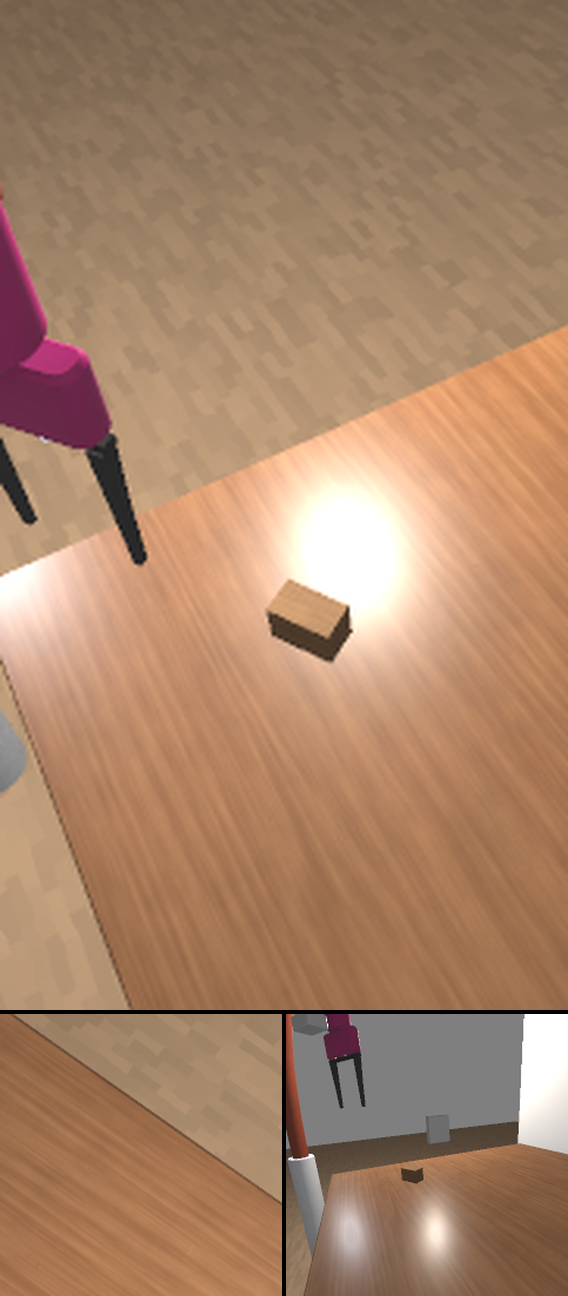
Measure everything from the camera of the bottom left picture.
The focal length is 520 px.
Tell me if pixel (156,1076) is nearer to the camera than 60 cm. no
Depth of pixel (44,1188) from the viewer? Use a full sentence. Pixel (44,1188) sits 35 cm from the camera.
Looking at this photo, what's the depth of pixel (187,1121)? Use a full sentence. Pixel (187,1121) lies at roughly 96 cm from the camera.
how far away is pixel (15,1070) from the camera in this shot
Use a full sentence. The depth of pixel (15,1070) is 37 cm.
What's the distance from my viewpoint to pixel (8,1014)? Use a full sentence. The estimated depth of pixel (8,1014) from the camera is 37 cm.
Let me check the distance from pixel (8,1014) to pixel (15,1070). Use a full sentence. As the crow flies, pixel (8,1014) to pixel (15,1070) is 4 cm.
